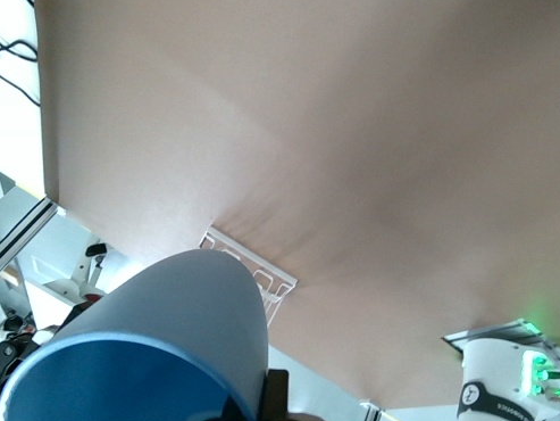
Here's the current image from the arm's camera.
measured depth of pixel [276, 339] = 130.5 centimeters
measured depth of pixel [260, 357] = 15.6 centimeters
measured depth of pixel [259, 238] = 91.1 centimeters
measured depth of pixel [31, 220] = 118.1 centimeters
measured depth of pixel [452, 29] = 44.9 centimeters
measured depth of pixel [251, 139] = 70.0 centimeters
